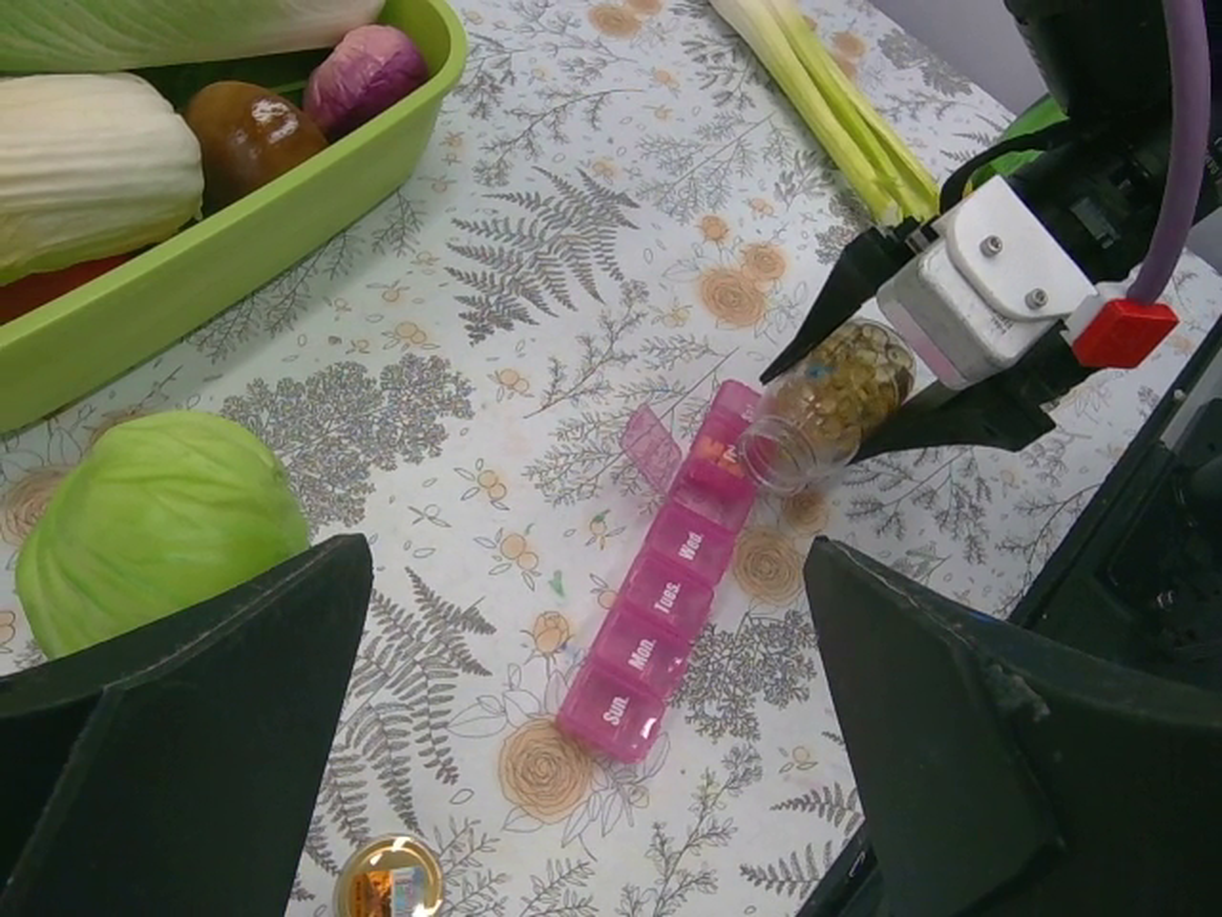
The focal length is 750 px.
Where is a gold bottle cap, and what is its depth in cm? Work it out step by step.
Position in the image: (392, 877)
Edges: (340, 875), (442, 875)
Span in the image = 442 - 340 = 102 px
True span ~ 3.7 cm
Depth = focal length * true span / span in the image = 750 * 3.7 / 102 = 27.2 cm
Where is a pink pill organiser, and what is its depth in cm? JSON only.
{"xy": [634, 667], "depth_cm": 31.5}
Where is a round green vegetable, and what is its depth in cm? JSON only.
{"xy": [176, 511], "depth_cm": 23.6}
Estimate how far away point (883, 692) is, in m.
0.112
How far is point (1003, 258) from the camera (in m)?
0.214
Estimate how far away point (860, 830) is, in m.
0.328
